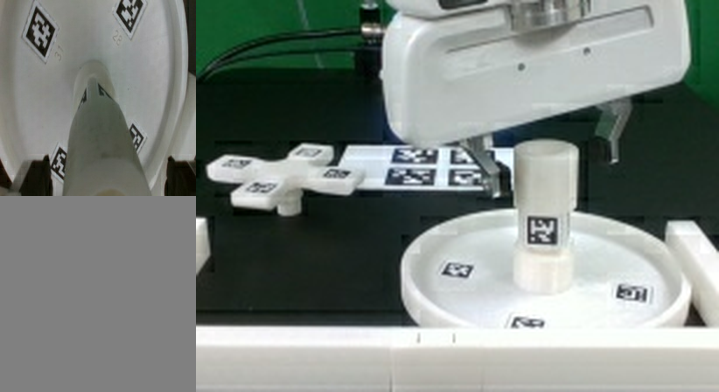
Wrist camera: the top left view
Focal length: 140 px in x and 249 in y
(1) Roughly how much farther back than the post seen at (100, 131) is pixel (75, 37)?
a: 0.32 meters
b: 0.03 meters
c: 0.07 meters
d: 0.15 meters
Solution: c: 0.07 meters
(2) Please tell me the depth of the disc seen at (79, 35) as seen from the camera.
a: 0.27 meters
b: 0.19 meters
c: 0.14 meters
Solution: c: 0.14 meters
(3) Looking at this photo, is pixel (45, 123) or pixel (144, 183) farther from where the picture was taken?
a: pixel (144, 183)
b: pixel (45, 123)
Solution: b: pixel (45, 123)
